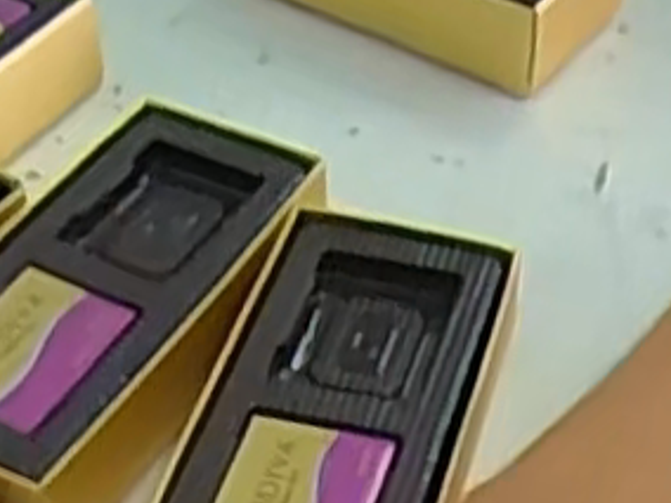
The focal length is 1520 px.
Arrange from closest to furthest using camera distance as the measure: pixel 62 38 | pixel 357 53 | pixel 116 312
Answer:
pixel 116 312 < pixel 62 38 < pixel 357 53

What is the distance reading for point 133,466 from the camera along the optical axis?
0.34m

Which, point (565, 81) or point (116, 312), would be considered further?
point (565, 81)

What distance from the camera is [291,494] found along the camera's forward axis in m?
0.30

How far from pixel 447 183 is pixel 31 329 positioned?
0.13 metres

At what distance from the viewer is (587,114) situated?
43.3cm

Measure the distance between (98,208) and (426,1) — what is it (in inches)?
5.04

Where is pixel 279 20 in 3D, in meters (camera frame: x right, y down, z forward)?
(-0.017, -0.072, 0.475)

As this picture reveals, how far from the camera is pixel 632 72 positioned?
45.4 cm

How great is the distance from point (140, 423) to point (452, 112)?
14.8cm

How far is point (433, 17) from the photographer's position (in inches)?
17.49

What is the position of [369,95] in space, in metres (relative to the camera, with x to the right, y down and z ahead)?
(0.010, -0.045, 0.441)

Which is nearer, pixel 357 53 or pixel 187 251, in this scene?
pixel 187 251

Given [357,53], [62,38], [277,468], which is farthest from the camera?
[357,53]

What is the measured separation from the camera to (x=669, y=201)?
40.6 centimetres

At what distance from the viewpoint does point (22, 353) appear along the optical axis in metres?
0.33

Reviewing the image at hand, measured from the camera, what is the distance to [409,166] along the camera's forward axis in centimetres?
42.1

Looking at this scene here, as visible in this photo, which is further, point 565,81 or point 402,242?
point 565,81

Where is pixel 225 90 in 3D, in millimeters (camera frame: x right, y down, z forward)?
(-33, -48, 451)

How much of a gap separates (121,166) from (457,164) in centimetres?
9.5

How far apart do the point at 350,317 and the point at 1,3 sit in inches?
6.19

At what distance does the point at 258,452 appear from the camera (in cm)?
30.8

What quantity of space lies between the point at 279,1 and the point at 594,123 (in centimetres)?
11.2
